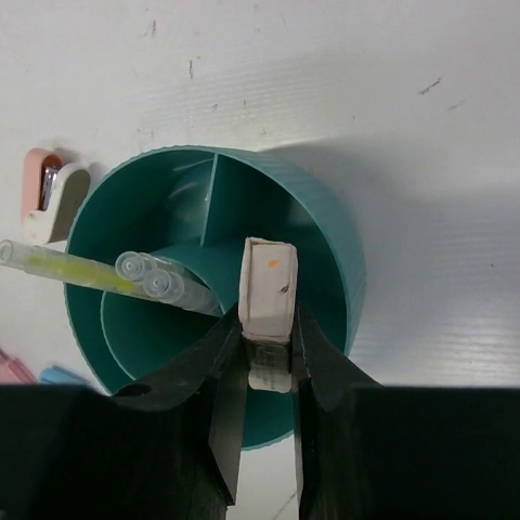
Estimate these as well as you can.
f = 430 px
The hand is nearer to either the round teal plastic cup or the pink highlighter, and that one is the round teal plastic cup.
